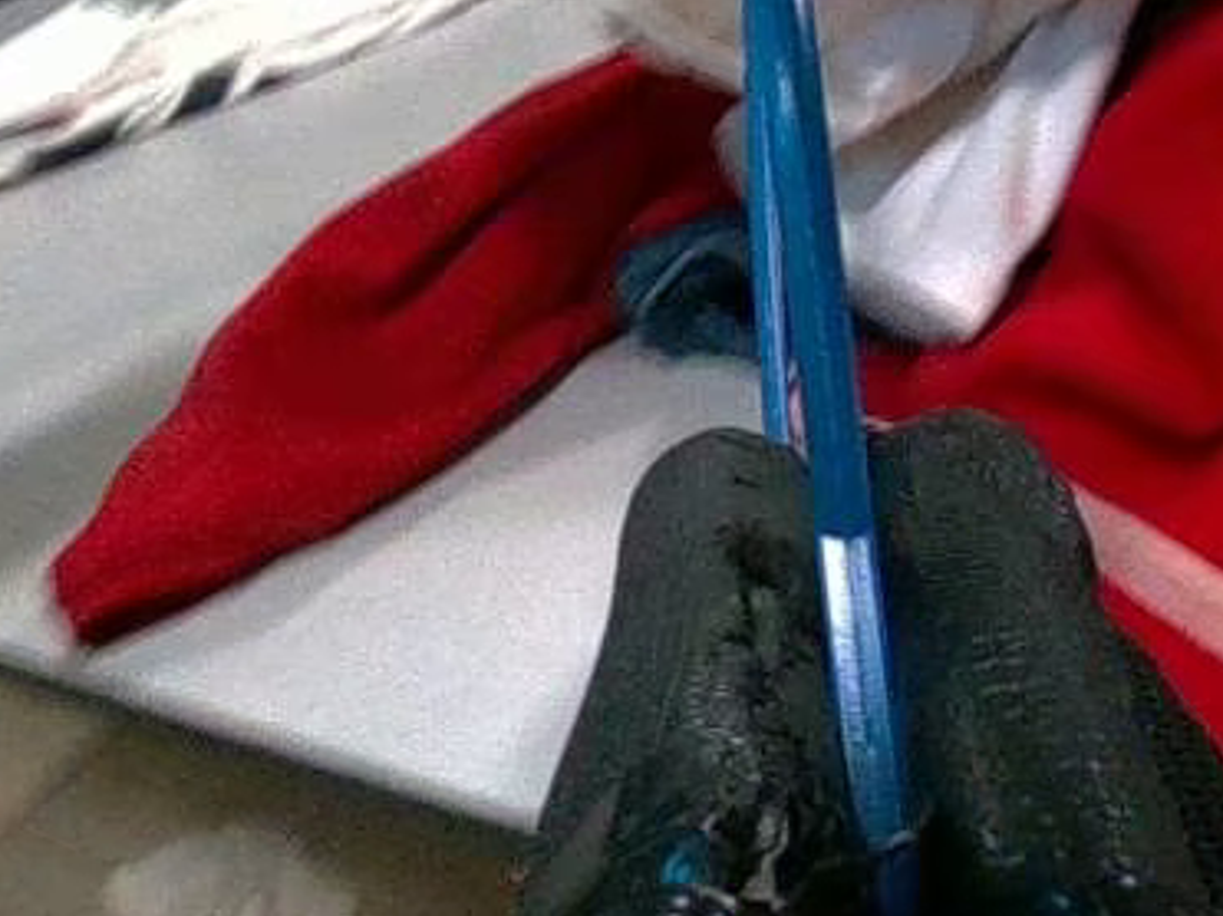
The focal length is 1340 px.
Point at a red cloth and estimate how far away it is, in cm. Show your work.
Pixel: (420, 317)
Edges: (307, 240), (464, 448)
Apparent span = sqrt((464 - 307)^2 + (448 - 240)^2) = 261 px
Real span: about 7.6 cm
Depth = focal length * real span / apparent span = 1340 * 7.6 / 261 = 39.0 cm
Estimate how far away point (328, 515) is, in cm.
34.5
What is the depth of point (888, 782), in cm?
6.4
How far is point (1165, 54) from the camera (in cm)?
30.1
